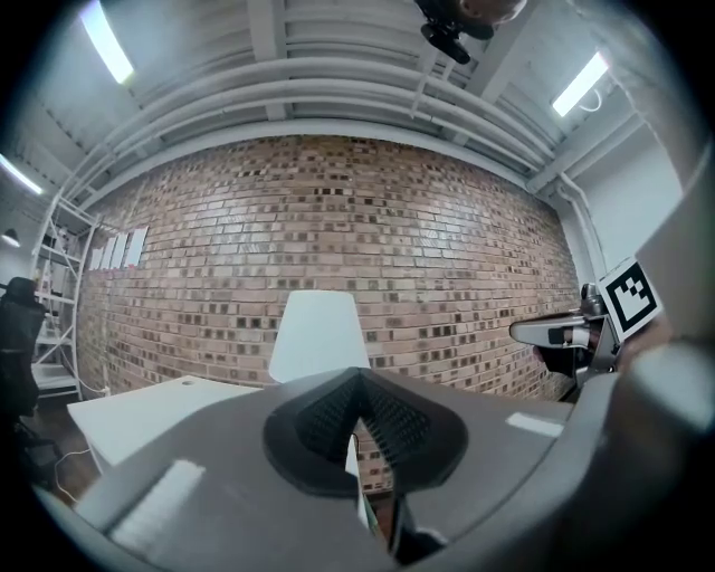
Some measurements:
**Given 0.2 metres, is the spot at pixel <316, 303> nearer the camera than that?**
No

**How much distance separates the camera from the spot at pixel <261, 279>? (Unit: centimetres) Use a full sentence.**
The camera sees the spot at pixel <261, 279> at a depth of 73.3 centimetres.

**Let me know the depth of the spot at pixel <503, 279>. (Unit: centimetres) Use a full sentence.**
The distance from the camera to the spot at pixel <503, 279> is 92.7 centimetres.

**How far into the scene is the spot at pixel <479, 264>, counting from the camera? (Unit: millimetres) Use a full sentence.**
The z-distance from the camera to the spot at pixel <479, 264> is 919 millimetres.

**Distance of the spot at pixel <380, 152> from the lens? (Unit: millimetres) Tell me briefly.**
The spot at pixel <380, 152> sits 1016 millimetres from the camera.

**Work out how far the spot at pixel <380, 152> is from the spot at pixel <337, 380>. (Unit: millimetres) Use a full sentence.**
The spot at pixel <380, 152> and the spot at pixel <337, 380> sit about 1389 millimetres from each other.

